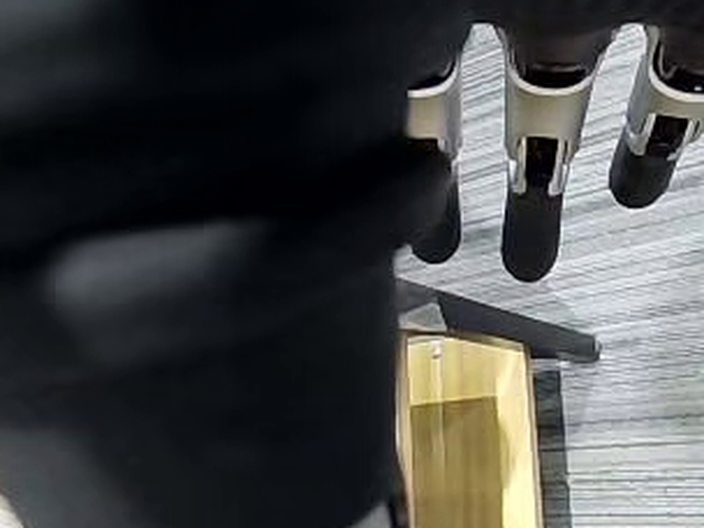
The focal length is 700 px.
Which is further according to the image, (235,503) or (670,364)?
(670,364)

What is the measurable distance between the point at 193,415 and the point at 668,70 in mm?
102

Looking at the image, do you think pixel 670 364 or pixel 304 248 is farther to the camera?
pixel 670 364

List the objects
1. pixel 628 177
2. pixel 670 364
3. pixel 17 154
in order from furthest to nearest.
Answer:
1. pixel 670 364
2. pixel 628 177
3. pixel 17 154

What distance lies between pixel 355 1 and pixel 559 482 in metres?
0.622

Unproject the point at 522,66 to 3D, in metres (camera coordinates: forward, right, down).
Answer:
(0.118, 0.029, -0.034)

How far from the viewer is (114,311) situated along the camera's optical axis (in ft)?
0.157

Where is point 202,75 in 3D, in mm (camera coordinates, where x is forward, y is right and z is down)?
(45, -9, -11)

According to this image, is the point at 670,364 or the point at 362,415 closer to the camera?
the point at 362,415

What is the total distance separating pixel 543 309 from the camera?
0.640m

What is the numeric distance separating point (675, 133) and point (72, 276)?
130mm

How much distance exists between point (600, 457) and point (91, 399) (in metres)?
0.598

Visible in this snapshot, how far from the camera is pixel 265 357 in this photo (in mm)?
52

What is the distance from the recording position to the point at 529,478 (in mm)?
527

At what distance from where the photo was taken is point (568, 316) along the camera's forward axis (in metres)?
0.620

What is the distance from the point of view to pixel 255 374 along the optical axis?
0.171ft

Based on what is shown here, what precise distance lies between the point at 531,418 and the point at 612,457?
9.9 cm

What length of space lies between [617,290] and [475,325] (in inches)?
7.68

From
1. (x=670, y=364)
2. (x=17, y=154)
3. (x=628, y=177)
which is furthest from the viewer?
(x=670, y=364)

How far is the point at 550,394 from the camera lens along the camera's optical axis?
621 mm

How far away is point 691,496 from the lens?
0.519 m

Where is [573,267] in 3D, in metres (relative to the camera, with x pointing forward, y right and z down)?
(0.625, 0.205, 0.004)

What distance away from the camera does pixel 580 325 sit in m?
0.611
